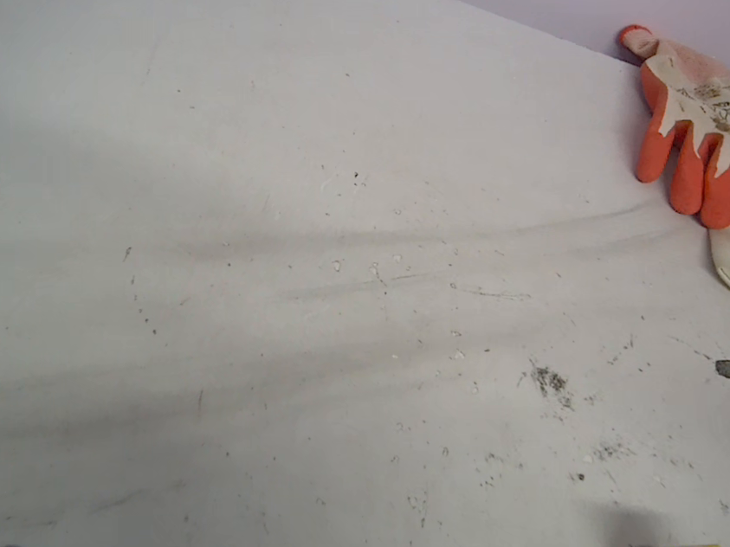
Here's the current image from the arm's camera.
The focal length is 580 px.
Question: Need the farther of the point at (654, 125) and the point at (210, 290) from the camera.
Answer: the point at (654, 125)

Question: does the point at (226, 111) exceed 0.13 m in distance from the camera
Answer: yes

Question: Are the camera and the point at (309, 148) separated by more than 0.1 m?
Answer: yes

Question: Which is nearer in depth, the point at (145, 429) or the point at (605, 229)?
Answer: the point at (145, 429)

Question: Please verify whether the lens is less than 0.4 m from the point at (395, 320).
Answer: yes

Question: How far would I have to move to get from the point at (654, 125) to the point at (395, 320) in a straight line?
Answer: 0.25 m

